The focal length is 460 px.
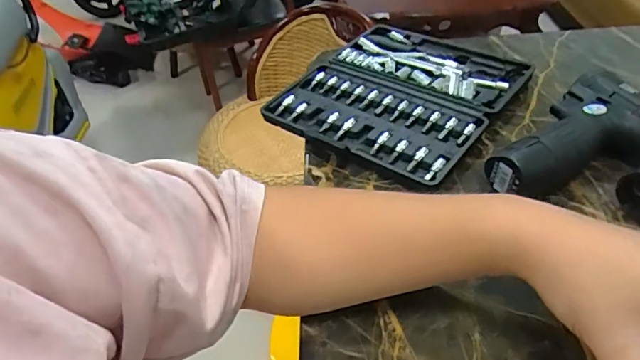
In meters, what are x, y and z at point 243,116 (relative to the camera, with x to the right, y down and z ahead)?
(-0.226, -0.188, 1.372)

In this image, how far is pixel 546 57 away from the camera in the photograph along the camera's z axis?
605mm

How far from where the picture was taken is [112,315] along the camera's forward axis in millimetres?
235

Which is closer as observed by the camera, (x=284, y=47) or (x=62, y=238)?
(x=62, y=238)

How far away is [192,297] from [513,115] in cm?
42.9

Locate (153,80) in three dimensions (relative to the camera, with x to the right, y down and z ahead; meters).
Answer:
(-0.787, -0.471, 2.188)

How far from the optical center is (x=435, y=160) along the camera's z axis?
17.82 inches

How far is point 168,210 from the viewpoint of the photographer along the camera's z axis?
0.269 meters

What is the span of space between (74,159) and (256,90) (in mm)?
1288

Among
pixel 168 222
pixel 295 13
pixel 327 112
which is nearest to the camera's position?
pixel 168 222

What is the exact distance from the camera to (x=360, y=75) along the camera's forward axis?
0.579 meters

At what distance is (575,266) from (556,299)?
0.86 inches

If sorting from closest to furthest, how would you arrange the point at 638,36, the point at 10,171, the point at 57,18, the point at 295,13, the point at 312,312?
the point at 10,171 → the point at 312,312 → the point at 638,36 → the point at 295,13 → the point at 57,18

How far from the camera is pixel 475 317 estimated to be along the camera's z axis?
0.343 meters

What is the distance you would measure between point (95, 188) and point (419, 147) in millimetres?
319

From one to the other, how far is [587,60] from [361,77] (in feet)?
0.942

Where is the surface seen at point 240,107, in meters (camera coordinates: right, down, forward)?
(-0.237, -0.218, 1.389)

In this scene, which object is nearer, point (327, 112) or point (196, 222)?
point (196, 222)

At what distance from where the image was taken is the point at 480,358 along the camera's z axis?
31.7 centimetres

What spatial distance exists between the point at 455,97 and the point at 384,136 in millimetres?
102

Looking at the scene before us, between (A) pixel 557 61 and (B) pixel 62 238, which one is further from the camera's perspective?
(A) pixel 557 61

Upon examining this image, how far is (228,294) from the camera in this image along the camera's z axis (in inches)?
11.89

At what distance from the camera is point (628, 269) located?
0.839ft
